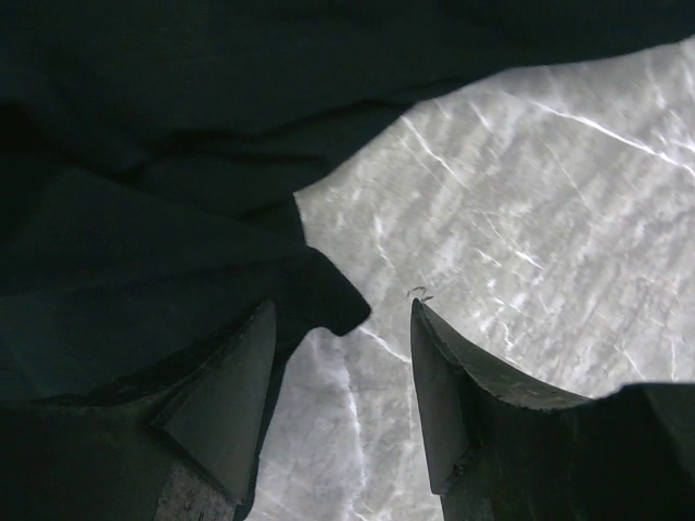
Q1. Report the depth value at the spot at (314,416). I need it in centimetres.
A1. 21.6 cm

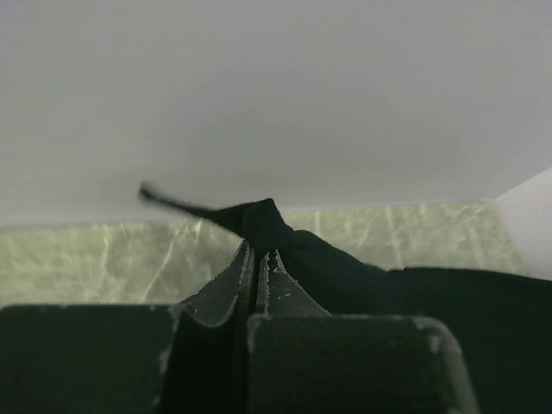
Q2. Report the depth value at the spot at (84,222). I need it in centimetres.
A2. 35.4 cm

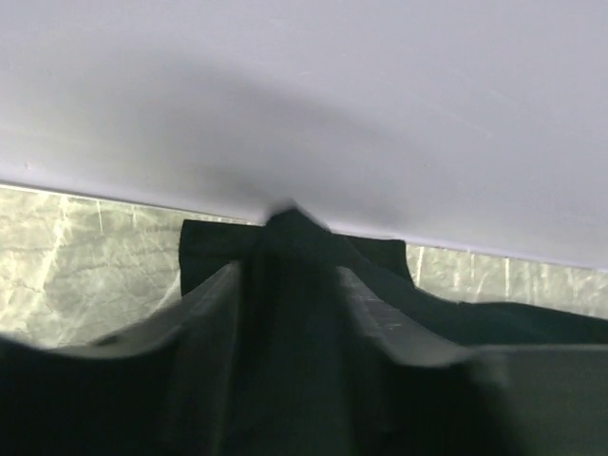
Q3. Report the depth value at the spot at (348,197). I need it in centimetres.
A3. 24.9 cm

